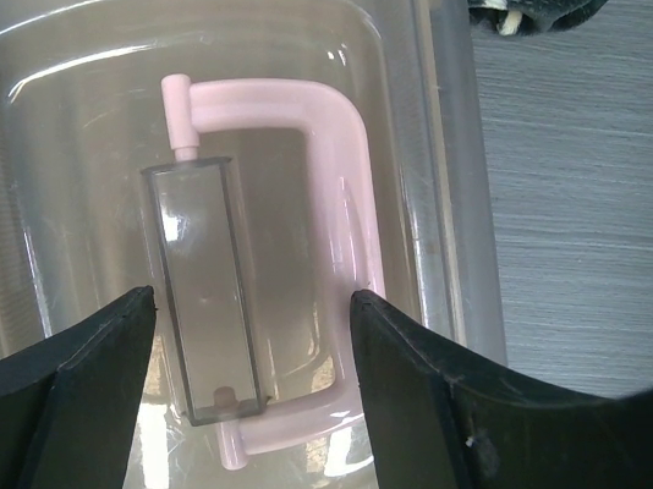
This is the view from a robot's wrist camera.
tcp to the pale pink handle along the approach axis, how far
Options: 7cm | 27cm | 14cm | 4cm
4cm
